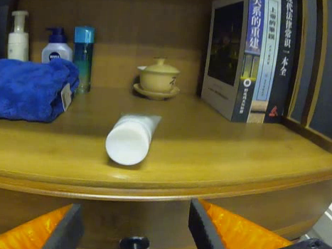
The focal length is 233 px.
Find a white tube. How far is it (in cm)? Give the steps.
Location: (130, 139)
Endpoints: (111, 129), (149, 144)
Apparent span = sqrt((149 - 111)**2 + (144 - 129)**2) = 41 px
Physical span ~ 3.6 cm
Distance = focal length * physical span / apparent span = 233 * 3.6 / 41 = 20.5 cm
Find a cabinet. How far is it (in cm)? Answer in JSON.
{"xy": [130, 220], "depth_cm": 17.9}
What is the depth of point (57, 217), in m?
0.122
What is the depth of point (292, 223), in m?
0.222
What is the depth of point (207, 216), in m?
0.120
